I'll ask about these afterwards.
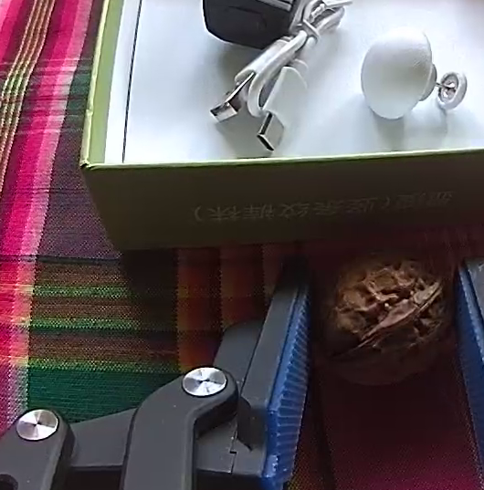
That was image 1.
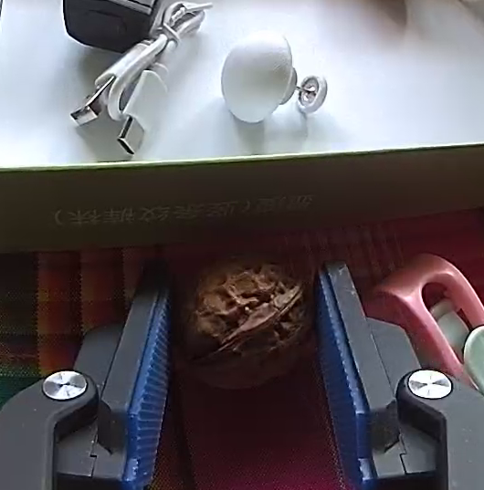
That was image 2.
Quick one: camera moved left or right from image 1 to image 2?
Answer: Right
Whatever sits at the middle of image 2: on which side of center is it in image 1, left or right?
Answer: Right
